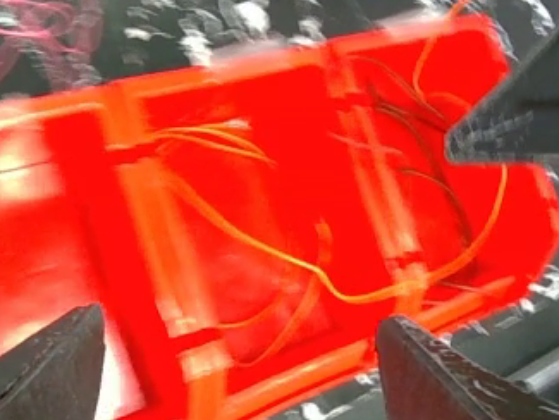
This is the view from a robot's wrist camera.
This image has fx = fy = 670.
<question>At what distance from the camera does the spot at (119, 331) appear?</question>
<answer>Estimated at 0.355 m.</answer>
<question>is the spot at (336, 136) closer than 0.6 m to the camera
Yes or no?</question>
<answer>Yes</answer>
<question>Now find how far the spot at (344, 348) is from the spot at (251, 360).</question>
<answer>roughly 0.053 m</answer>
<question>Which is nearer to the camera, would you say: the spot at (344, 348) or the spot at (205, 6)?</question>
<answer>The spot at (344, 348) is nearer.</answer>
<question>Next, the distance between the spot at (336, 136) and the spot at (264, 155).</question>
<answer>roughly 0.071 m</answer>
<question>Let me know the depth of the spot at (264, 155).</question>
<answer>Roughly 0.415 m.</answer>
